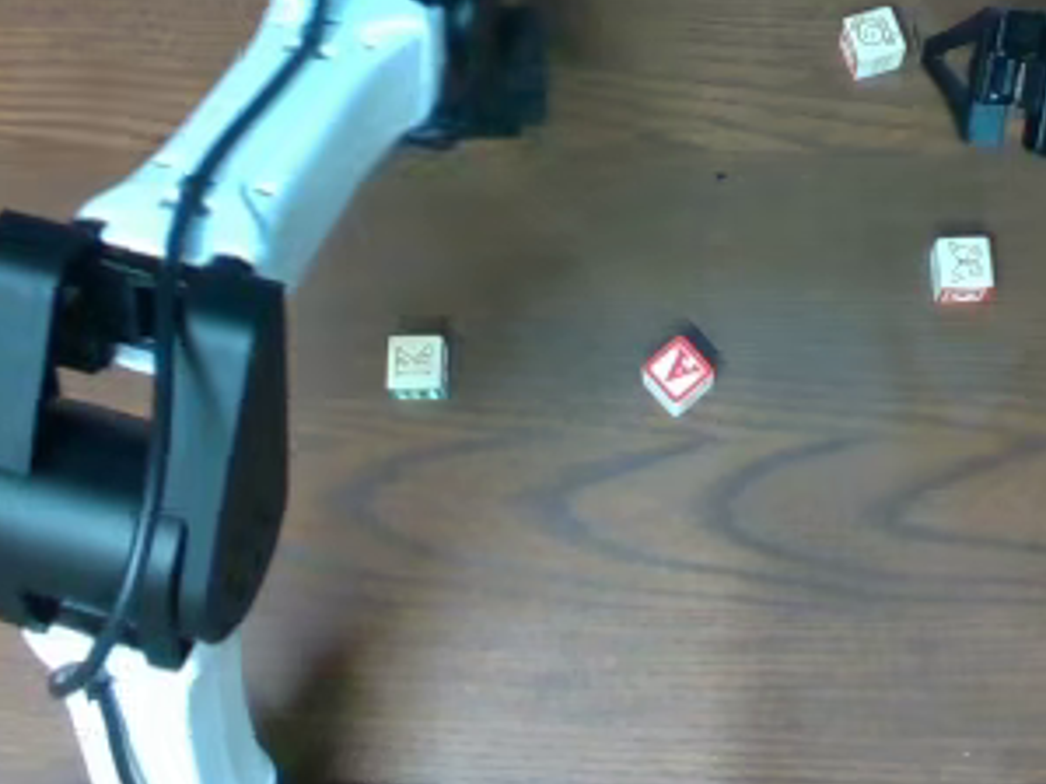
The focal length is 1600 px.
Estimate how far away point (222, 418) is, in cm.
47.7
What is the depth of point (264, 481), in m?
0.53
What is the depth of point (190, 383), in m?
0.48
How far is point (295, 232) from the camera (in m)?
0.56
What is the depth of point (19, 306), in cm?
47.8
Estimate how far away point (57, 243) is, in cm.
48.6
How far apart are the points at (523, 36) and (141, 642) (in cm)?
40.6
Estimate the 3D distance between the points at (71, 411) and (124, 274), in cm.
5.5
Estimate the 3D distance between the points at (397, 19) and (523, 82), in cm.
22.0
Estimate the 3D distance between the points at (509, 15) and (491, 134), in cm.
6.4
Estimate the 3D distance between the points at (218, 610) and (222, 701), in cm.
12.9
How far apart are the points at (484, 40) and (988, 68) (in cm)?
23.8
